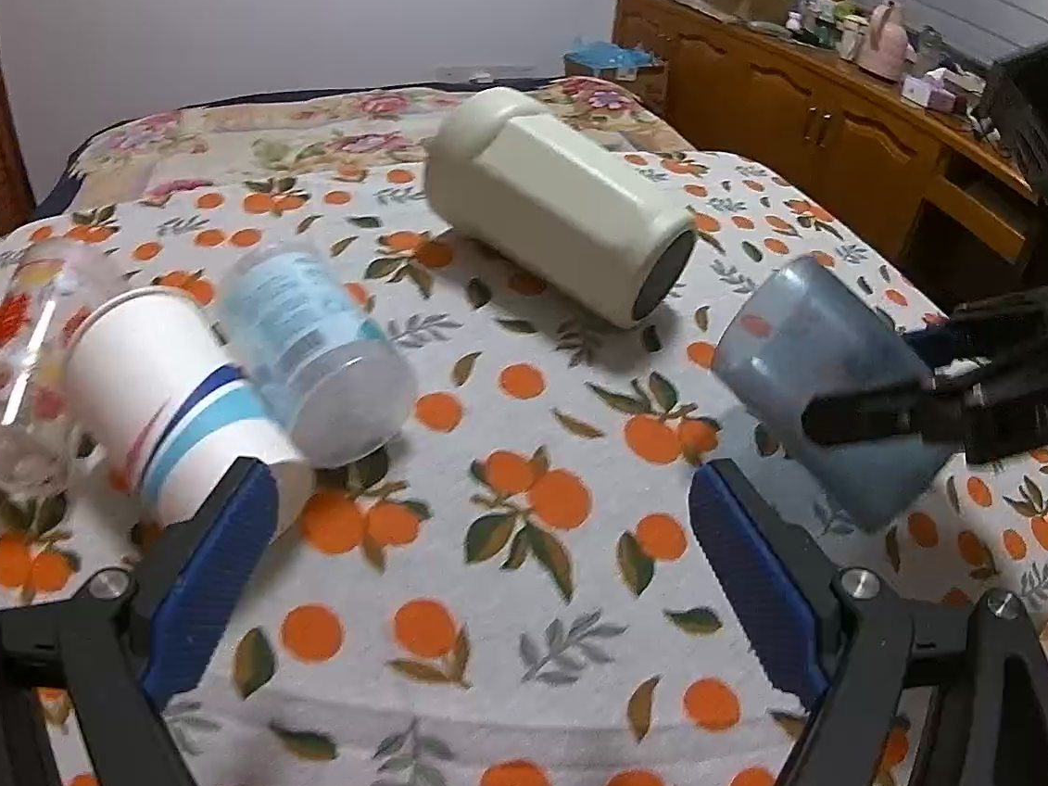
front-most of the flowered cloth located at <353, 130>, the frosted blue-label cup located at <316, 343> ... The frosted blue-label cup
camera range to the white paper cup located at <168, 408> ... 0.154 m
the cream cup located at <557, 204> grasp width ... 0.076 m
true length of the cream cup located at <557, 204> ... 0.149 m
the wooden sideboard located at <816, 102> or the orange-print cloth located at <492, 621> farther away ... The wooden sideboard
